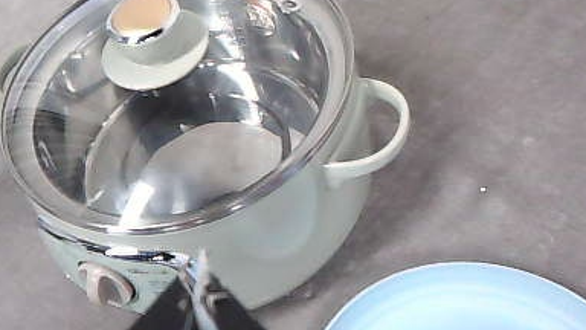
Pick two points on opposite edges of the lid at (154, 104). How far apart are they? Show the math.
Actual size ≈ 23.4 cm
Edges: (13, 165), (345, 22)
Size in the image = √((345 - 13)² + (165 - 22)²) = 361 px
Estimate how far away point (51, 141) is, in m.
0.479
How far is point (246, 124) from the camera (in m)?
0.557
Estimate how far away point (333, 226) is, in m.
0.452
